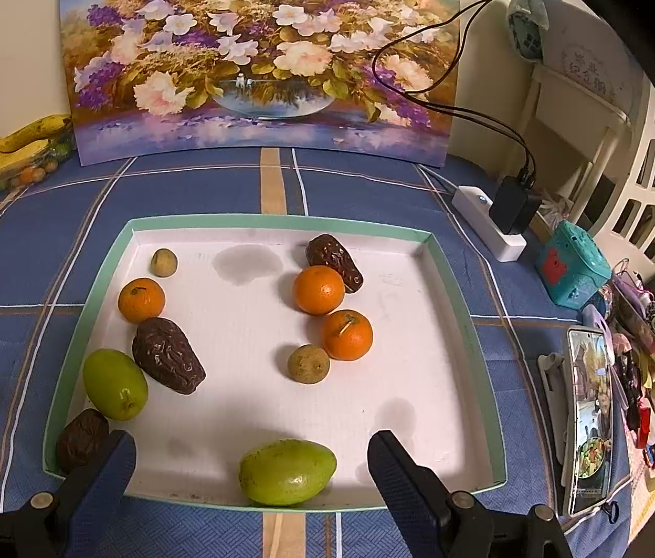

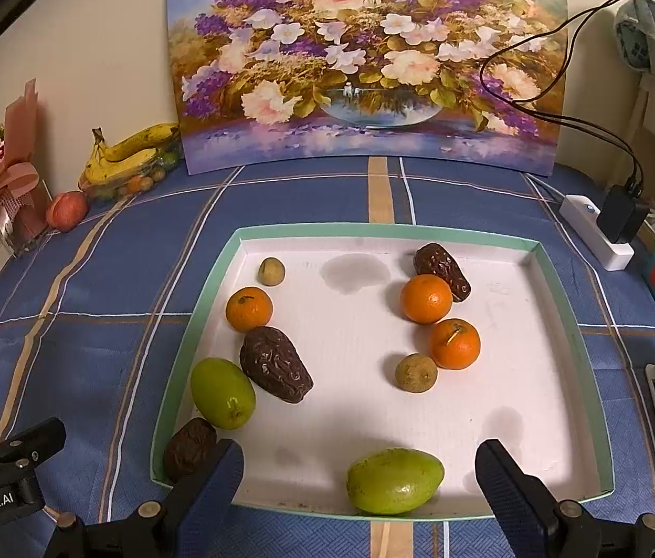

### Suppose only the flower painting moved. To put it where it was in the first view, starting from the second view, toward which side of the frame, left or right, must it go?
left

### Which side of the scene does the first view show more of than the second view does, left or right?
right

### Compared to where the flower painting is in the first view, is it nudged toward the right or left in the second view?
right

